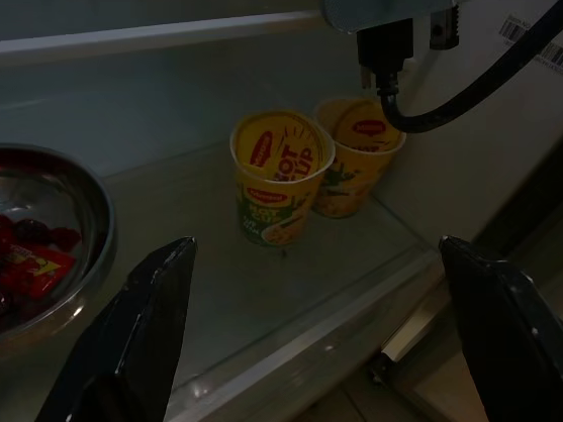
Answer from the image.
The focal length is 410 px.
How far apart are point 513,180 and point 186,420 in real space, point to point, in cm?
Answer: 31.6
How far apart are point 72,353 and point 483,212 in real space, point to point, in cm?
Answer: 37.5
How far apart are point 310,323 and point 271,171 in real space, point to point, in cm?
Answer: 13.9
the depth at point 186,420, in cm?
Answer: 28.7
